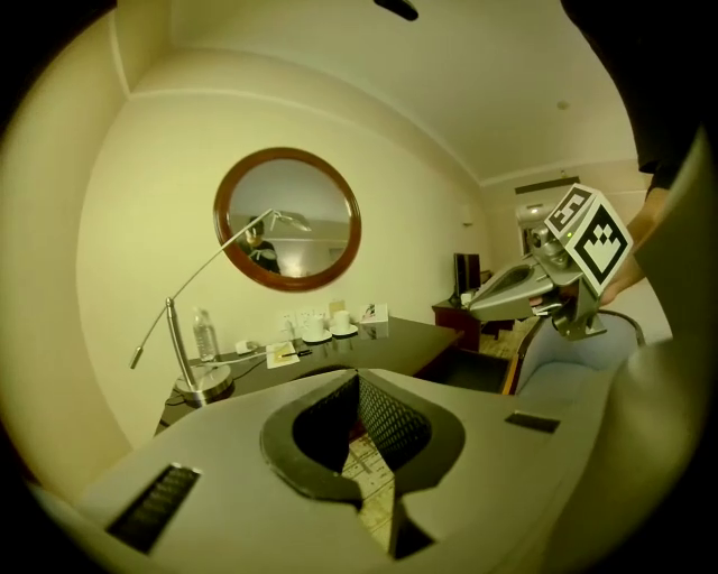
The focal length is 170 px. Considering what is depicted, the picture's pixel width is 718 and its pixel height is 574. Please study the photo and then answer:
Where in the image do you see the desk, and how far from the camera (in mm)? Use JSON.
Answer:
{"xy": [393, 342], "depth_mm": 695}

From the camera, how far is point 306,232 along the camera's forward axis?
85.7cm

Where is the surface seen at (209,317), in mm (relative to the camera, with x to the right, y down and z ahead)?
(-626, 145, 596)

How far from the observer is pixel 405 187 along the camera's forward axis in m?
1.350

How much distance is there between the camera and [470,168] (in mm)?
2490

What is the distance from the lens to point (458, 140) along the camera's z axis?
180.5cm

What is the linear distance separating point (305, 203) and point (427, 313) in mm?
1347

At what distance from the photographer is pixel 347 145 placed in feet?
3.289

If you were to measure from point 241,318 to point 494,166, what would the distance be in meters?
4.280

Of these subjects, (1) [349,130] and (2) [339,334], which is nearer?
(2) [339,334]

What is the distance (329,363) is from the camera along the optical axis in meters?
0.557

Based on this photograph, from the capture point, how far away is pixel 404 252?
1303 mm

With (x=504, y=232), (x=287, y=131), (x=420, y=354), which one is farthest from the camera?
(x=504, y=232)

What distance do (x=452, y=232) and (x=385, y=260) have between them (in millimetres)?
1292

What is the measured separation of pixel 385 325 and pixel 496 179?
4118 mm

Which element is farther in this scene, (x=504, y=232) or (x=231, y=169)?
(x=504, y=232)

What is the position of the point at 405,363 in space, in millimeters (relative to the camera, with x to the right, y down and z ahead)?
(170, 264, 519)

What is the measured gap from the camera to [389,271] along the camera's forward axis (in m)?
1.207
